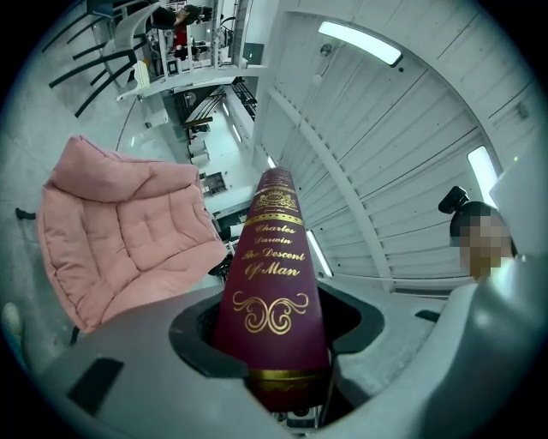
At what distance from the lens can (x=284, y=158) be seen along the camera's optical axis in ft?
10.722

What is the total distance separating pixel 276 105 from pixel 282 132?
0.682 metres

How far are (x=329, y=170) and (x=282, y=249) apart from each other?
2291mm

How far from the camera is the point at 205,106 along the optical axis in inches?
143.61

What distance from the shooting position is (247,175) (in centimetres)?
463.3

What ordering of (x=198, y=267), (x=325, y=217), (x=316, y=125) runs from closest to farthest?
(x=198, y=267) → (x=316, y=125) → (x=325, y=217)

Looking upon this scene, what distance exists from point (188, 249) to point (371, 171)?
2.200m

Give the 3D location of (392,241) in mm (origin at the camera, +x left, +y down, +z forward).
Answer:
(-1785, 358, 1546)

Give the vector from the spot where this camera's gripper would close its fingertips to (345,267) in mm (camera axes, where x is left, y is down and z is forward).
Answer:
(-1674, 1121, 2638)

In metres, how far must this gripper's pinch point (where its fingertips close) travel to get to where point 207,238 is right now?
0.744

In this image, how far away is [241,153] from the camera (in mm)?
4678

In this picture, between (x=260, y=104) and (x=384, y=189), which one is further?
(x=260, y=104)

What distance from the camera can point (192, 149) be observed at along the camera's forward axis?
4.128m

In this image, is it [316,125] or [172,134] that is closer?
[316,125]

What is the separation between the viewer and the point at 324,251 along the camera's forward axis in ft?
10.902

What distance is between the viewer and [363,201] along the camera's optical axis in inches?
71.54

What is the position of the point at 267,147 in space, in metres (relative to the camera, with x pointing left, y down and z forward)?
(0.232, -2.248, 3.856)

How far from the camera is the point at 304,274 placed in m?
0.072

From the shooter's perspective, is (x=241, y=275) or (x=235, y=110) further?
(x=235, y=110)

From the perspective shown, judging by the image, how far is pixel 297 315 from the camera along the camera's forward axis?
55mm

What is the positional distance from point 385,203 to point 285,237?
210.9 cm

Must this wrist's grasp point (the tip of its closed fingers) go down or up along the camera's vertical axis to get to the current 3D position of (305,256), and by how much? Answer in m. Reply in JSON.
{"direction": "up", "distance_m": 0.027}

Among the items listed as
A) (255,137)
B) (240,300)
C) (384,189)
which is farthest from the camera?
(255,137)

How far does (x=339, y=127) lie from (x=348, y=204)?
1.235 m

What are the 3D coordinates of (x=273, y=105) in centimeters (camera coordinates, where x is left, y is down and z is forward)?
(3.1, -281.9, 265.7)

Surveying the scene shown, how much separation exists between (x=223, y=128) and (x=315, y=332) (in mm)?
6348

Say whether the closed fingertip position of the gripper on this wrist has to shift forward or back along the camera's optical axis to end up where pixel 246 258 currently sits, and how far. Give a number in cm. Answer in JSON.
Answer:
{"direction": "back", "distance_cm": 3.2}
